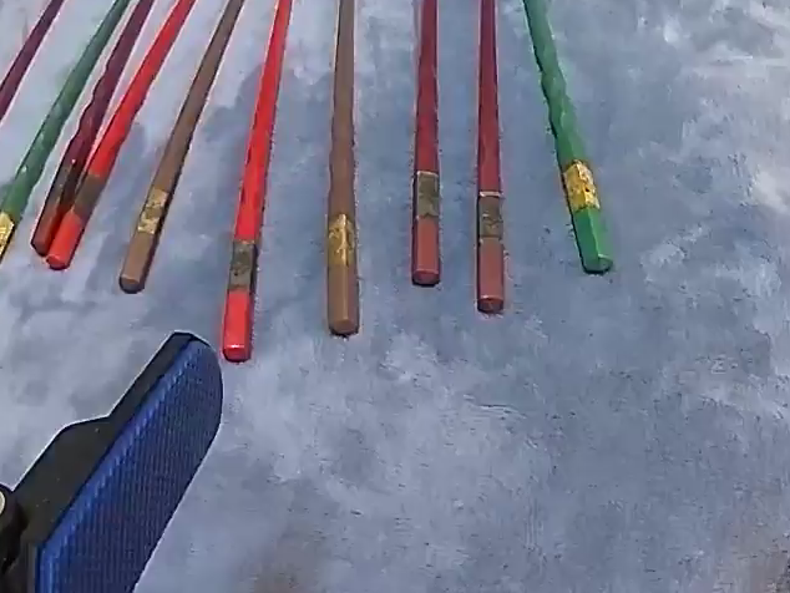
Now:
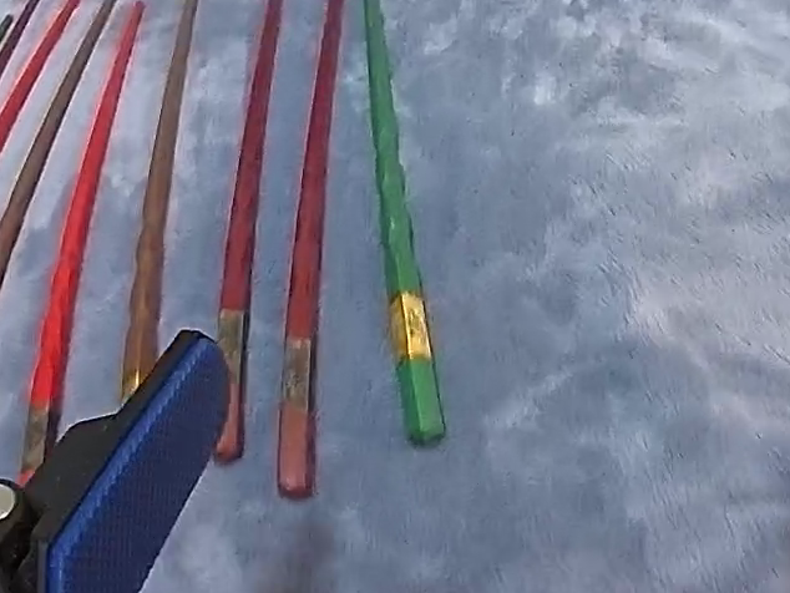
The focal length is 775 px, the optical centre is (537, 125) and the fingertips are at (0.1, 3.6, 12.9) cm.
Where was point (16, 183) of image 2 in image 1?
[197, 70]
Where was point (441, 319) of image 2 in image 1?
[605, 184]
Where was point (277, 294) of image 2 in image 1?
[461, 163]
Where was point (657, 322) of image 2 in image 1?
[770, 196]
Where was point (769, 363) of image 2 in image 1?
out of view
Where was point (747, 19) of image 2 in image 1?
out of view
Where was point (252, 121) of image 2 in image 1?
[425, 34]
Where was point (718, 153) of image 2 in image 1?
out of view
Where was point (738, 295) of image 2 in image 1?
out of view
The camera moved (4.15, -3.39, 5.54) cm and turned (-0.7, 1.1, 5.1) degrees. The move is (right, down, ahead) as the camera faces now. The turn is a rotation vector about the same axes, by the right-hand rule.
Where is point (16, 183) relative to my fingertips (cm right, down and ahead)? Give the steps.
In image 1: (197, 70)
Lens distortion: too large to triangulate
Depth by eye ≈ 22.5 cm
Right of the camera ≈ -18.1 cm
Down from the camera ≈ 2.0 cm
Offset = (right, down, depth) - fingertips = (-18.1, 2.0, 22.5) - (0.1, 3.6, 12.9) = (-18.2, -1.6, 9.6) cm
Between the fingers? no
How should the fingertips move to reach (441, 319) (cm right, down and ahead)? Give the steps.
In image 1: (605, 184)
Lens distortion: small
With the camera's turn undone = (605, 184) rotated by (0.7, -1.1, -5.1) degrees = (595, 169)
Parallax in x = 595 - 441 = 154 px
Pixels from centre = 595 - 537 = 58 px
Depth = (focal length * move right - pixels from centre * move ahead) / parallax = (775 * 4.15 - 58 * 5.54) / 154 = (3216.25 - 321.32) / 154 = 2894.93 / 154 = 18.8 cm
Right of the camera = (x - centre x) * depth / focal length = (441 - 537) * 18.8 / 775 = -2.3 cm
Down from the camera = (y - centre y) * depth / focal length = (319 - 125) * 18.8 / 775 = 4.7 cm
Offset = (right, down, depth) - fingertips = (-2.3, 4.7, 18.8) - (0.1, 3.6, 12.9) = (-2.4, 1.1, 5.9) cm
Between the fingers? no
